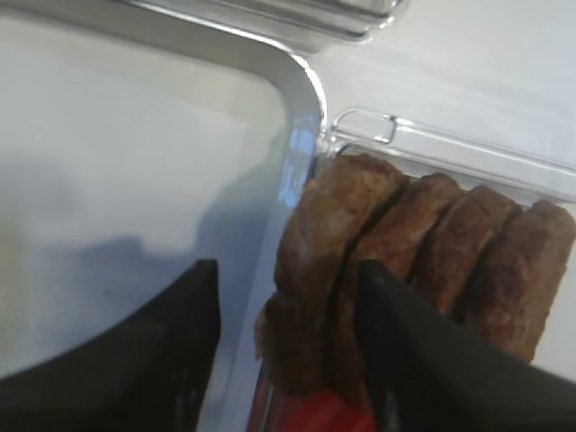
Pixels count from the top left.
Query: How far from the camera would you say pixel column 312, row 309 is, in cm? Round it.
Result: Around 13 centimetres.
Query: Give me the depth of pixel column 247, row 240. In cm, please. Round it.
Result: Roughly 19 centimetres.
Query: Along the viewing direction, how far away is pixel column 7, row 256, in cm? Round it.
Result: I'd estimate 18 centimetres.
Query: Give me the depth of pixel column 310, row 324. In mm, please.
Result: Roughly 129 millimetres from the viewpoint.
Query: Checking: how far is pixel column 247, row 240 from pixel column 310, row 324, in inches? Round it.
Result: 3 inches
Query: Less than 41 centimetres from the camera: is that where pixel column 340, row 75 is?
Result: Yep
